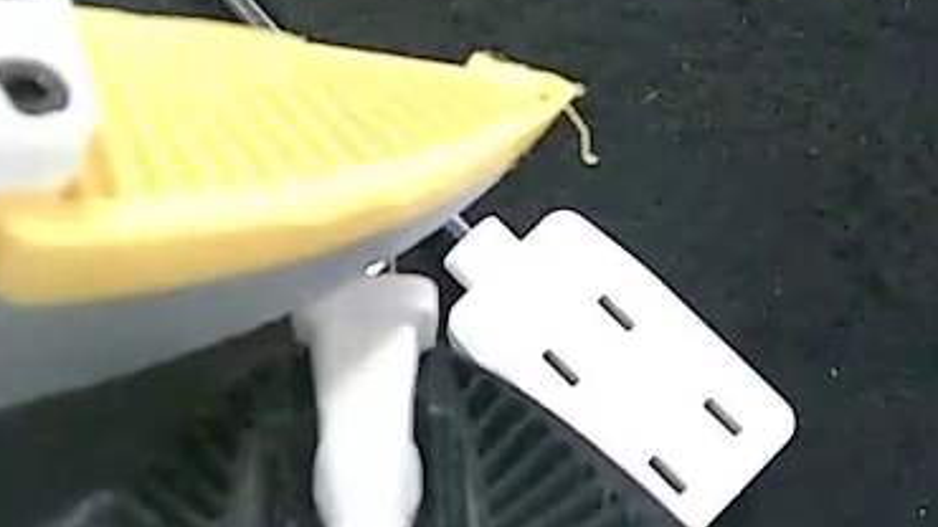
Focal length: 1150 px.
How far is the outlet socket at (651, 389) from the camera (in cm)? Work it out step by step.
Physical span ≈ 5.7 cm
Edge pixels: (462, 238), (757, 474)
Span in the image = sqrt((757 - 462)^2 + (474 - 238)^2) = 378 px
Distance = focal length * physical span / span in the image = 1150 * 5.7 / 378 = 17.3 cm
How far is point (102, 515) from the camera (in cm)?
9.7
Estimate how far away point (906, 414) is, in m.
0.190
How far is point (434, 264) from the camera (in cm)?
19.2
